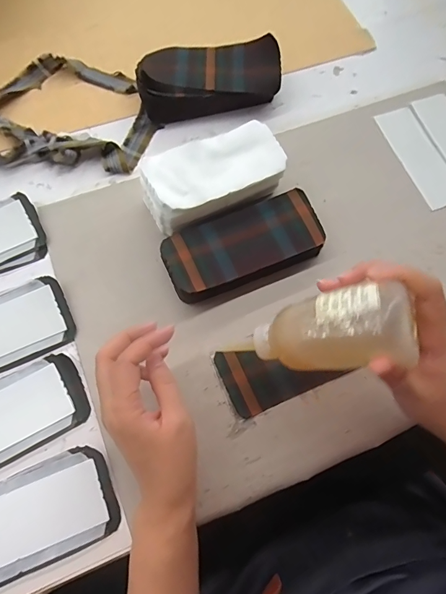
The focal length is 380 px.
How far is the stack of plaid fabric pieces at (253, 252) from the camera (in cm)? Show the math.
Edges: (168, 275), (317, 216)
Real span ~ 17.3 cm
Span in the image = sqrt((317 - 168)**2 + (275 - 216)**2) = 160 px
Depth = focal length * real span / span in the image = 380 * 17.3 / 160 = 41.1 cm
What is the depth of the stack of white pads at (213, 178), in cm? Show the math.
Edges: (144, 203), (281, 146)
Real span ~ 16.4 cm
Span in the image = sqrt((281 - 144)**2 + (203 - 146)**2) = 148 px
Depth = focal length * real span / span in the image = 380 * 16.4 / 148 = 42.1 cm
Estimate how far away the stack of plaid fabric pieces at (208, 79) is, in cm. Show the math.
Edges: (137, 90), (281, 61)
Real span ~ 18.5 cm
Span in the image = sqrt((281 - 137)**2 + (90 - 61)**2) = 147 px
Depth = focal length * real span / span in the image = 380 * 18.5 / 147 = 47.8 cm
